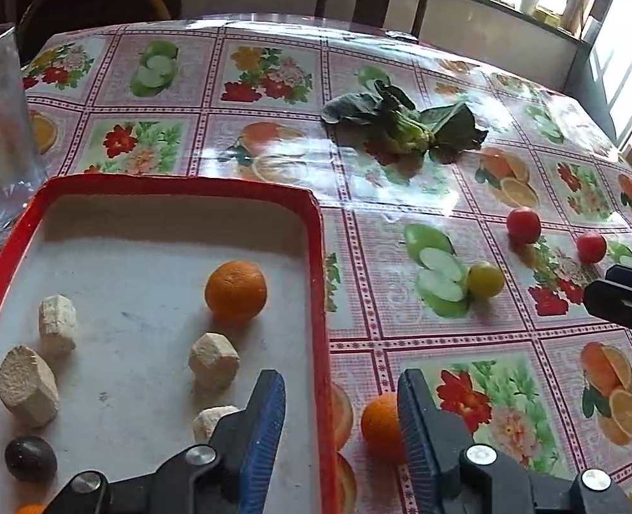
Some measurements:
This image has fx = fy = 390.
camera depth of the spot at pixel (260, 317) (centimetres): 22.7
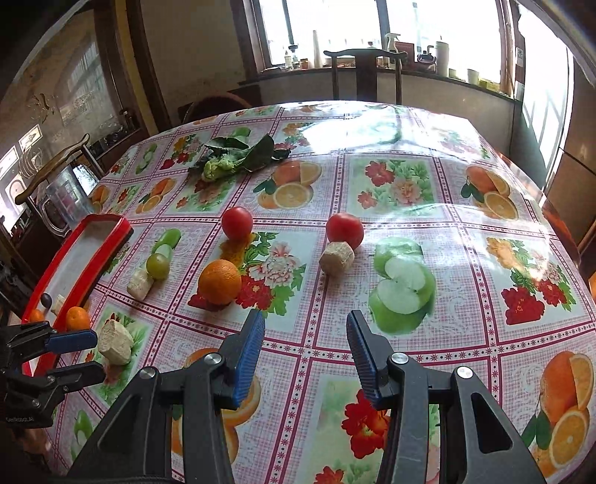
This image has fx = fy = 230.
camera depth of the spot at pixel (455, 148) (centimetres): 24.7
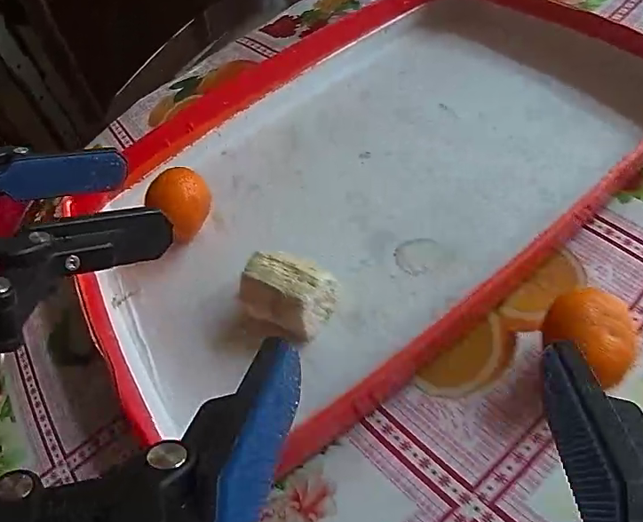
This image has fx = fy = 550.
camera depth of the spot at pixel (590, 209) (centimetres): 19.8
